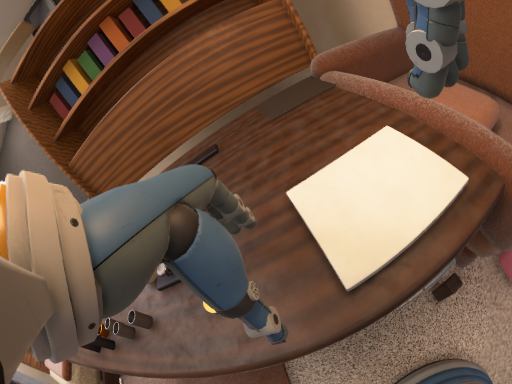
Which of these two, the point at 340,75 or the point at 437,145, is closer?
the point at 437,145

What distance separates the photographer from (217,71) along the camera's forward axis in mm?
897

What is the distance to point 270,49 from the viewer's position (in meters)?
0.879

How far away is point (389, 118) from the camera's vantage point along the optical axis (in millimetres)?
383

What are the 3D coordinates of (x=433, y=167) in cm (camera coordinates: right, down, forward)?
(30.4, -4.2, 23.6)

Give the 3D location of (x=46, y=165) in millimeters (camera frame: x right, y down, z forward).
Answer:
(-2678, -339, 1445)

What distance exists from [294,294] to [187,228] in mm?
224

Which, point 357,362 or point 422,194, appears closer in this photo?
point 422,194

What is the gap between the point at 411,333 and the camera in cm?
50.6

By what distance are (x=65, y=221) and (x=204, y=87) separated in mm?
1079

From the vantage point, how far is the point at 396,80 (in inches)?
27.98

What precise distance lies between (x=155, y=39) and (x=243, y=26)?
0.610 metres

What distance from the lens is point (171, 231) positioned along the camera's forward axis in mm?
102

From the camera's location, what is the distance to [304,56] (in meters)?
0.935

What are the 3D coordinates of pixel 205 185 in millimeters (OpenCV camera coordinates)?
(-43, -5, 162)

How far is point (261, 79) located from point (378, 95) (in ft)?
2.374

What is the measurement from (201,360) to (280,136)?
0.581 meters

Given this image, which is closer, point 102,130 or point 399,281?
point 399,281

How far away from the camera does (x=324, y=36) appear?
137.4 cm

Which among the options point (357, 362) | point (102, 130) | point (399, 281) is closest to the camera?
point (399, 281)

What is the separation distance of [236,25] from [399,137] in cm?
96.2

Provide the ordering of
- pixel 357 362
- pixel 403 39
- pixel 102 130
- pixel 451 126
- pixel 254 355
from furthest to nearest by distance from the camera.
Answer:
pixel 102 130, pixel 403 39, pixel 357 362, pixel 451 126, pixel 254 355

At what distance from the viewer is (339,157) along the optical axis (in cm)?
39.1
